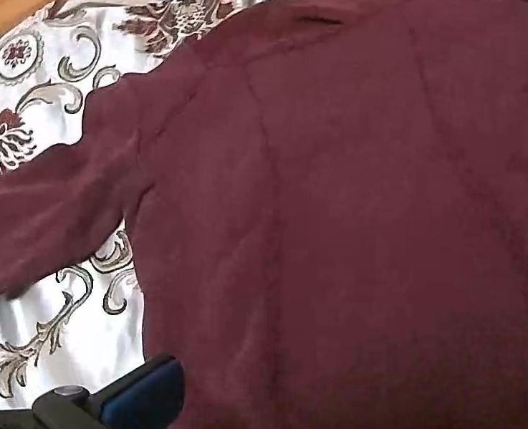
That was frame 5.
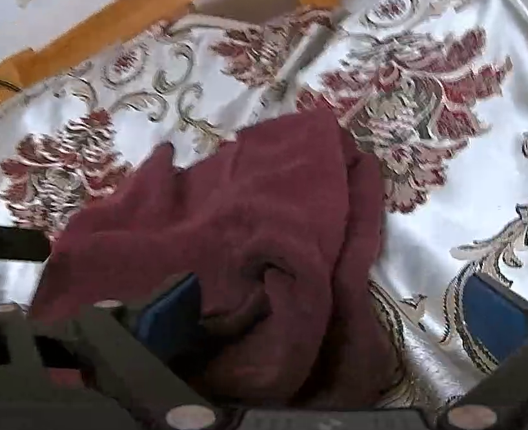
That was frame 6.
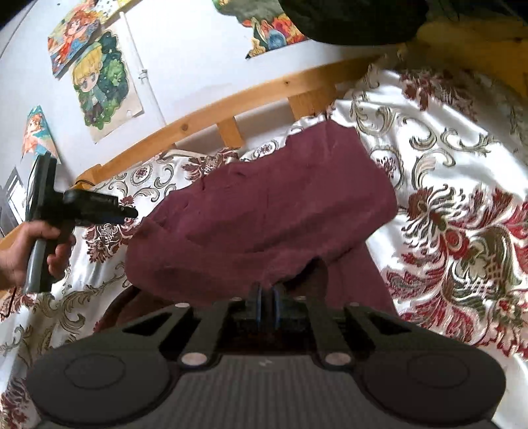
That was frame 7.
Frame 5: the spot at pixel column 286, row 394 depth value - 244 mm.
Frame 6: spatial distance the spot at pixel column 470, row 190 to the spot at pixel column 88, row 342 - 227 mm.
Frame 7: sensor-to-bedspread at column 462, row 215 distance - 163 mm.
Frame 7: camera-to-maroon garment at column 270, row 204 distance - 343 mm.
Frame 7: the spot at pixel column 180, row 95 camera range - 615 mm.
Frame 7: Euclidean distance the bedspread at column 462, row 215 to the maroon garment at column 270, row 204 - 245 mm.
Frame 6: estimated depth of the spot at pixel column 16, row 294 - 385 mm.
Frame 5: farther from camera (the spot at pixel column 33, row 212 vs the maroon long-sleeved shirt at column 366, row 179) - The spot at pixel column 33, row 212.
